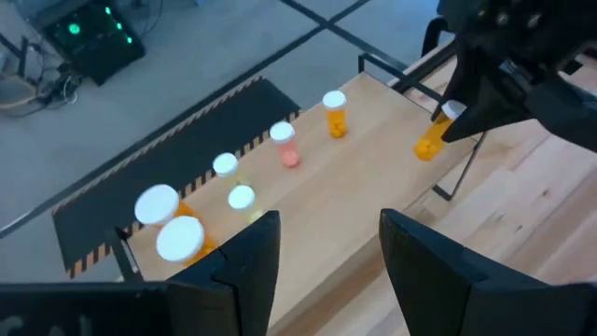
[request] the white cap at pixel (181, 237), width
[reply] Close to 4.6 cm.
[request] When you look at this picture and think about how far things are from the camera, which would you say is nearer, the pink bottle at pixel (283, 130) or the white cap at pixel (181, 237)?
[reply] The white cap, it seems.
